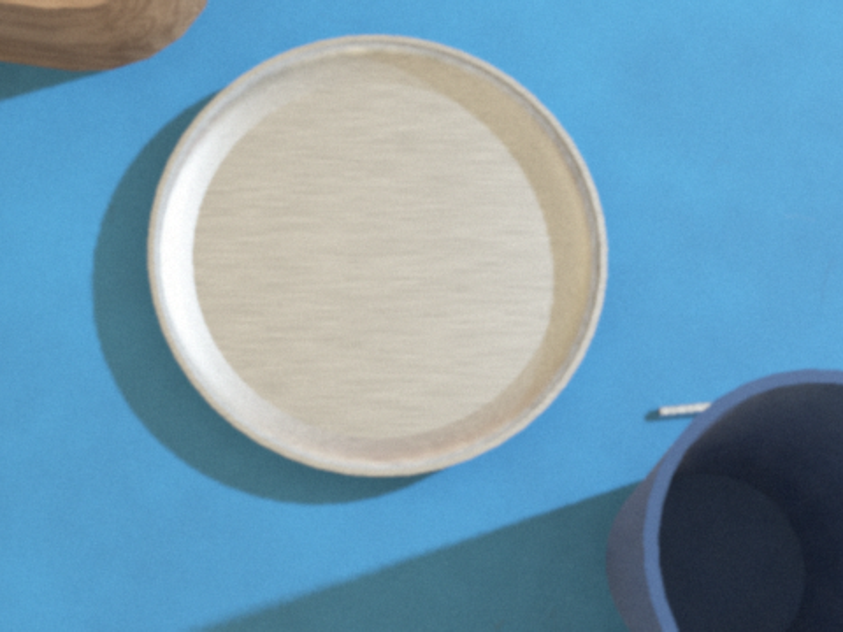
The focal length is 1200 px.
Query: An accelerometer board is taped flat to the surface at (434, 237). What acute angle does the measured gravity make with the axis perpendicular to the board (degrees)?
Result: 0
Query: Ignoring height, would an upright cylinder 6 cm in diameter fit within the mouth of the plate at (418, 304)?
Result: yes
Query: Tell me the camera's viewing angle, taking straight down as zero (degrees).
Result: 14
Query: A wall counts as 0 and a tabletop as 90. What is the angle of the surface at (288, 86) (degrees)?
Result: 67
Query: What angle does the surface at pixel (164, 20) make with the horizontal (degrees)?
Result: 90
